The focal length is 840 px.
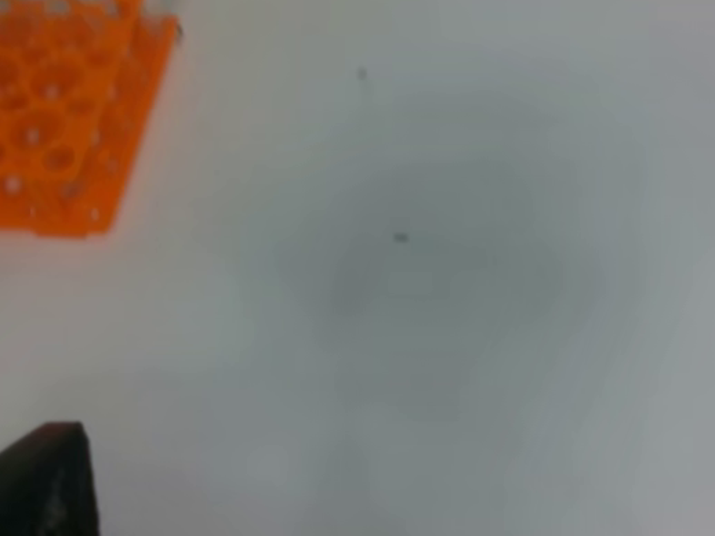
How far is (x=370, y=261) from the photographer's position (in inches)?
17.37

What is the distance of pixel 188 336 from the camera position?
42.3cm

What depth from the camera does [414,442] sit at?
0.386m

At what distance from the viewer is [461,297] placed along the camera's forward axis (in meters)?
0.426

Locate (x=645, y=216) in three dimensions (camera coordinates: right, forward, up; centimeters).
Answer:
(15.4, 44.6, 2.8)

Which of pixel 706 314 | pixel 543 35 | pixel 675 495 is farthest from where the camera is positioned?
pixel 543 35

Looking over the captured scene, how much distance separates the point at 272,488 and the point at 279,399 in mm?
43

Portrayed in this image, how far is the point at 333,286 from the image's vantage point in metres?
0.434

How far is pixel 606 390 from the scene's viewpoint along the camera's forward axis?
39.4 cm

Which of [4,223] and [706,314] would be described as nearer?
[706,314]

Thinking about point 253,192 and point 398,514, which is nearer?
point 398,514

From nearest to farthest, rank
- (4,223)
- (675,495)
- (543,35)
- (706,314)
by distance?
1. (675,495)
2. (706,314)
3. (4,223)
4. (543,35)

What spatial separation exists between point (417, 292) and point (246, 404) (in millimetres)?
102

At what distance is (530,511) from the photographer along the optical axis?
365 millimetres

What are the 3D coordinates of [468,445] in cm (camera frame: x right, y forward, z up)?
(5.1, 38.4, -8.1)

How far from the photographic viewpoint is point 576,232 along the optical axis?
0.443 m

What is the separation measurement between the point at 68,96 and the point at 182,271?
10.9 centimetres

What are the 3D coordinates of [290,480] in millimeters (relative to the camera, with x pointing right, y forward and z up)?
(-30, 380, -95)

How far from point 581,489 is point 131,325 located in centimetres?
23.1

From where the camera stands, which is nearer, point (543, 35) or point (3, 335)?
point (3, 335)

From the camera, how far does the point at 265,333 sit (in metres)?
0.422

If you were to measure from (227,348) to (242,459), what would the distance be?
0.058 meters

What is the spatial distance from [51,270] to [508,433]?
25.0cm
